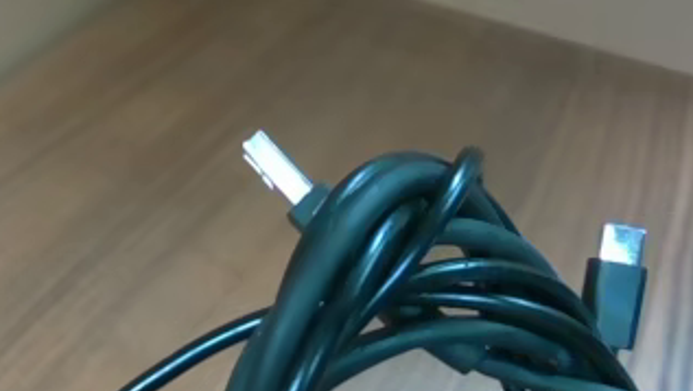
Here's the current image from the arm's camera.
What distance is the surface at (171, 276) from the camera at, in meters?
Approx. 0.522 m.

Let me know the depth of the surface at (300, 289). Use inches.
Approx. 3.3 in.

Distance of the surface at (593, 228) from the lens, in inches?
Approx. 24.3 in.

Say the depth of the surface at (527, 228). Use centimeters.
Approx. 60.7 cm.

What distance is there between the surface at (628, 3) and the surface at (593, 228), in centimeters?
Approx. 29.8 cm.

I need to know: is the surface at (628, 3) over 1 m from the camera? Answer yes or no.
No.

